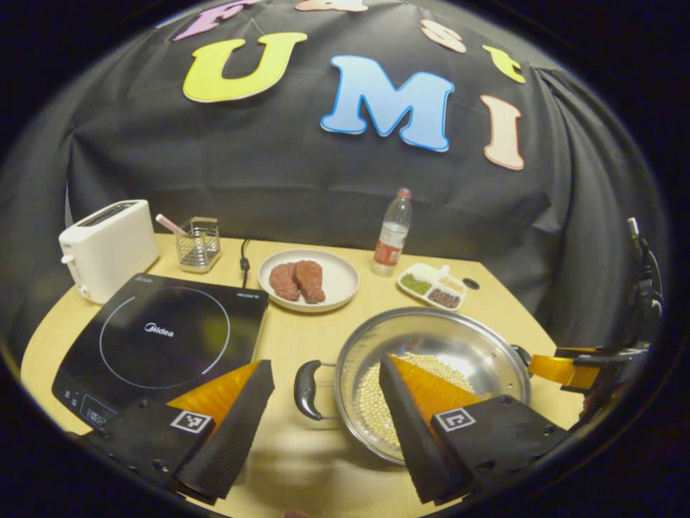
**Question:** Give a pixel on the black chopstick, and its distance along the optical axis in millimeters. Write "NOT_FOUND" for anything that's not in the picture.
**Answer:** NOT_FOUND

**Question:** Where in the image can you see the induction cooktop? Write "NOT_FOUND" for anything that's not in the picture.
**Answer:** [160, 341]

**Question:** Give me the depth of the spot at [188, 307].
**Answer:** 283mm

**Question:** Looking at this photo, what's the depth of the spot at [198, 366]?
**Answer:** 202mm

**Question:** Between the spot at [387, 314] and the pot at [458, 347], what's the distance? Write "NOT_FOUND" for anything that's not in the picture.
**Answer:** 147mm

